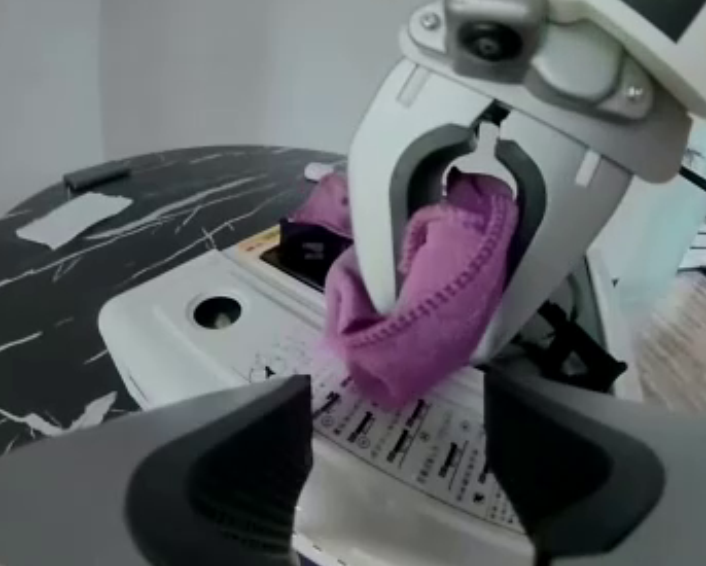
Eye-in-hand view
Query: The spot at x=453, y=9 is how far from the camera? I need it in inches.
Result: 2.6 inches
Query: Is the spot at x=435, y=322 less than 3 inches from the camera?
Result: no
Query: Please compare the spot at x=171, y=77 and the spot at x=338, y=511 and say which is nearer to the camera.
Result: the spot at x=338, y=511
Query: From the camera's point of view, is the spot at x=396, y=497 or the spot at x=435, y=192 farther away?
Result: the spot at x=435, y=192
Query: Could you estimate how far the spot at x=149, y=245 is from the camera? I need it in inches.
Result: 12.5 inches
